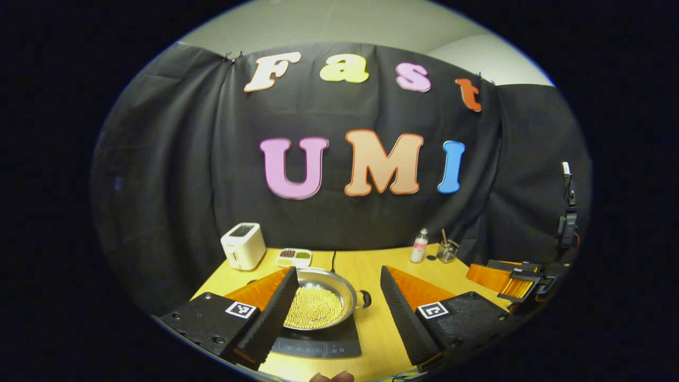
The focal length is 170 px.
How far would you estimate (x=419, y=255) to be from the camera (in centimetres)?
64.3

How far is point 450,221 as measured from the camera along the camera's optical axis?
790mm

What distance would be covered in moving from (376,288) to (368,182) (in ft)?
1.62

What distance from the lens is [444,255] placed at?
63.9 centimetres

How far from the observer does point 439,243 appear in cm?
83.0

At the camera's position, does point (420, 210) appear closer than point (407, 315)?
No

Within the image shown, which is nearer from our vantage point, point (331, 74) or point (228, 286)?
point (228, 286)

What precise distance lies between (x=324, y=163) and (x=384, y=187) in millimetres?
289

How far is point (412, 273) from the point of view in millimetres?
586

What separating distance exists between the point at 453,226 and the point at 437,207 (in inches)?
8.03

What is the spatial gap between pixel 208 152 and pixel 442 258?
1.29m

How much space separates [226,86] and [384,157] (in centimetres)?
104.4

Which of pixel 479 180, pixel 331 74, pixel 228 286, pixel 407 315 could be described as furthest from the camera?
pixel 479 180

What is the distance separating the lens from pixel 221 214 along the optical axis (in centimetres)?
70.9

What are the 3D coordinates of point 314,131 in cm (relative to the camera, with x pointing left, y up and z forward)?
(11.1, 31.1, 69.8)

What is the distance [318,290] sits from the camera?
42.8cm

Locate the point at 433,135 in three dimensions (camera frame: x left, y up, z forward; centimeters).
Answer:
(-45.8, 32.4, 69.5)

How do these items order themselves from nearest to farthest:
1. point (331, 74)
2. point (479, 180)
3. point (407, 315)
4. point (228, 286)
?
point (407, 315) → point (228, 286) → point (331, 74) → point (479, 180)

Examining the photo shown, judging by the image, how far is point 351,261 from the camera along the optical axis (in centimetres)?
70.8

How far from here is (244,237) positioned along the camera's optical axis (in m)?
0.56

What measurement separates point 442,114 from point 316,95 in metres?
0.64

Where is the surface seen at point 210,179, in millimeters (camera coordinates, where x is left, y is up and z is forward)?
(647, 82, 674)

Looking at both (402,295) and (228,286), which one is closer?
(402,295)
